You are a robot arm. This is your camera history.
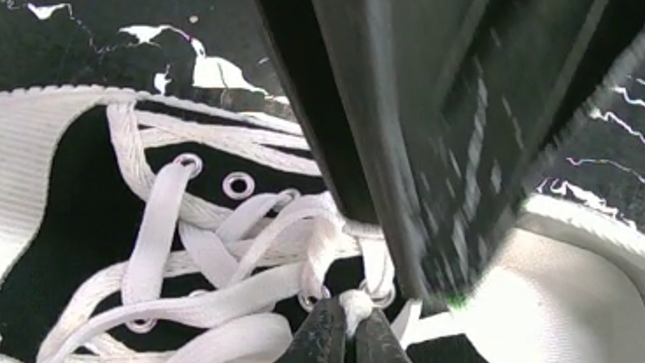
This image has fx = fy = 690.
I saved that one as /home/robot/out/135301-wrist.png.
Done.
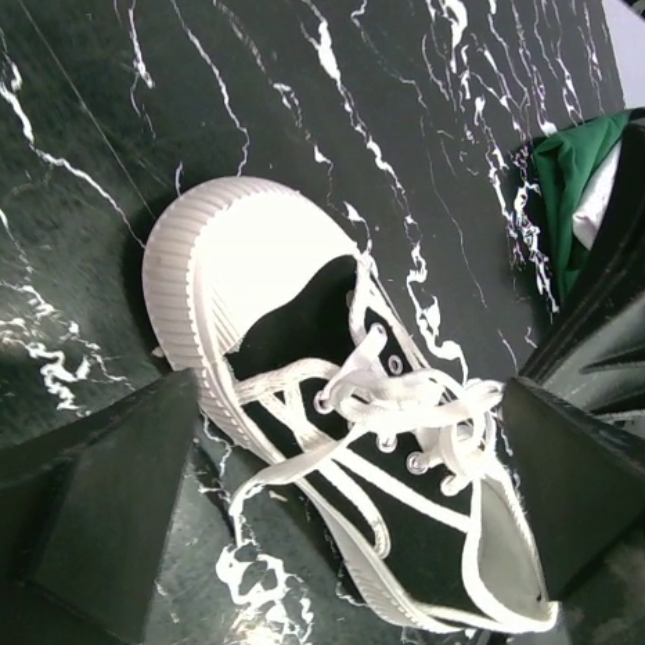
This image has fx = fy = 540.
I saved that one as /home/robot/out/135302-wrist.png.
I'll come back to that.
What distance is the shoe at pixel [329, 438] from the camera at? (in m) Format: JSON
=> {"answer_m": 0.199}
